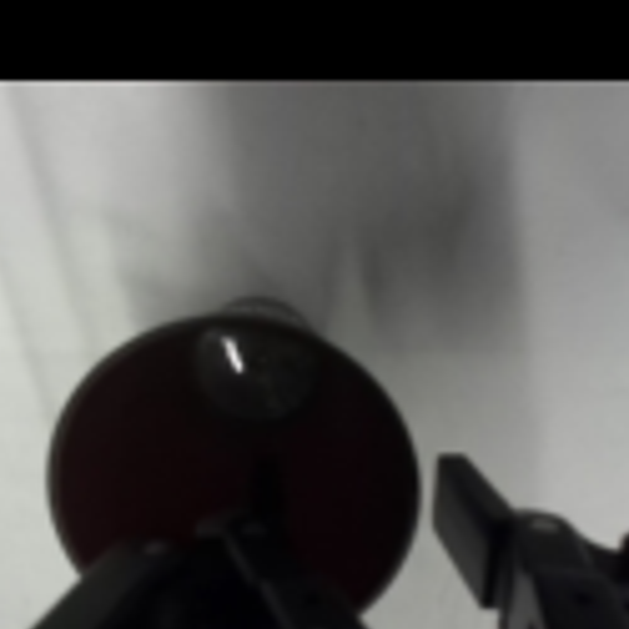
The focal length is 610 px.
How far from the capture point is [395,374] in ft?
0.892

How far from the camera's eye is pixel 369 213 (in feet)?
0.852

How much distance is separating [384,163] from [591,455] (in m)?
0.159

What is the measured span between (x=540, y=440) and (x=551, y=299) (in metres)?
0.063

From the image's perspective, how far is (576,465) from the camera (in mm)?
281

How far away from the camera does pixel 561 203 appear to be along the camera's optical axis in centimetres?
26.1

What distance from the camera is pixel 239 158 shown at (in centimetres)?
25.5

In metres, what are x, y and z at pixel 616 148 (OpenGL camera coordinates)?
(0.115, 0.062, -0.257)

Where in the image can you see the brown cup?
[198,450]

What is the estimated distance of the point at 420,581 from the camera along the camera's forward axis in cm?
28.9

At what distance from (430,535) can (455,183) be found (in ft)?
0.520

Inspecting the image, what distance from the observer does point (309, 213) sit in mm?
259

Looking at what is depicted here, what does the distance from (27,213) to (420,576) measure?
9.67 inches

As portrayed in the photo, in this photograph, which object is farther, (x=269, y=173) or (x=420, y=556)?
(x=420, y=556)

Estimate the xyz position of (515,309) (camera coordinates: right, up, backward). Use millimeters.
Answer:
(84, 1, -268)

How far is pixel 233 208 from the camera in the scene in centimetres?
25.8

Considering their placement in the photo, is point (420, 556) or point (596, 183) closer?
point (596, 183)

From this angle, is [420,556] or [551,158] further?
[420,556]
